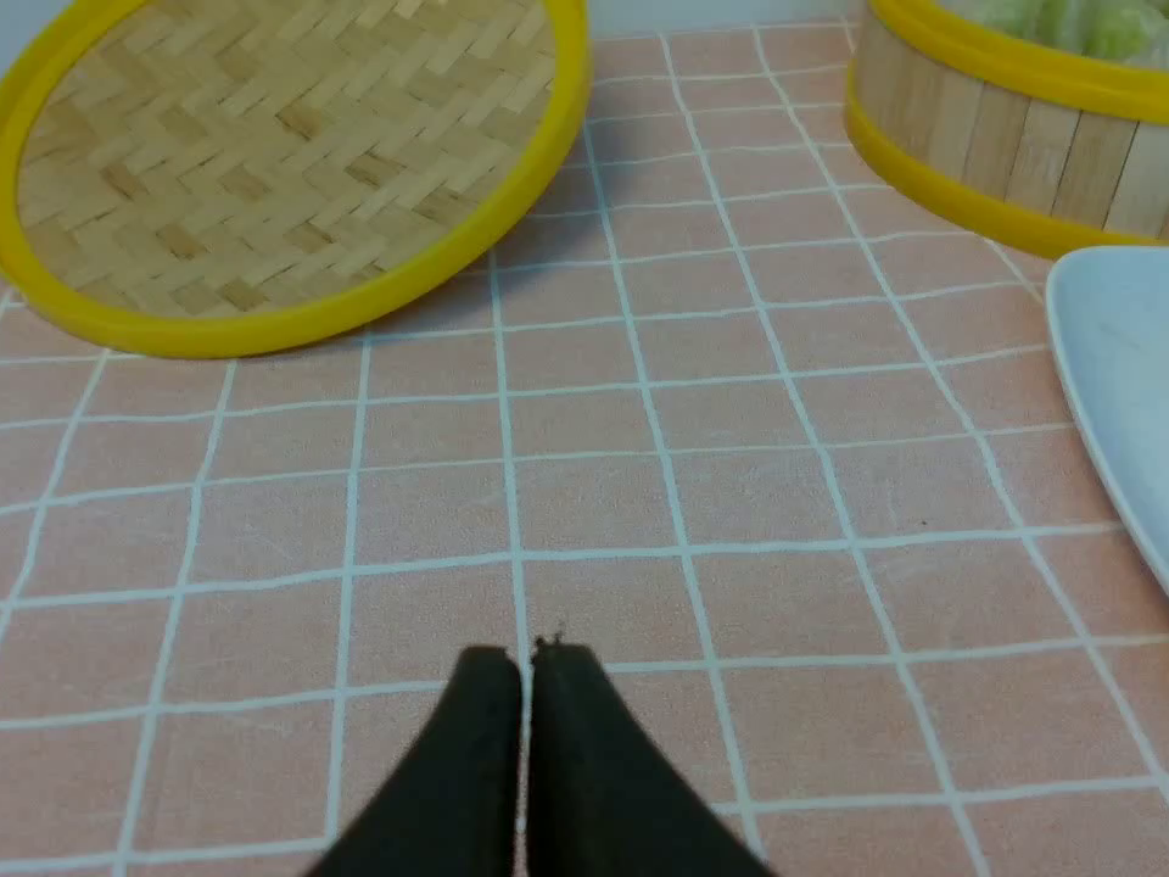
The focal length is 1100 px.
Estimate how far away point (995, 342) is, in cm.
37.8
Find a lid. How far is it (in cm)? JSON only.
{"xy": [279, 171], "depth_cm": 45.6}
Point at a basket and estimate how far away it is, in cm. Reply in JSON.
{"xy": [1033, 151], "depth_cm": 39.8}
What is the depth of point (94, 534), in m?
0.324
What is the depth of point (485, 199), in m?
0.389
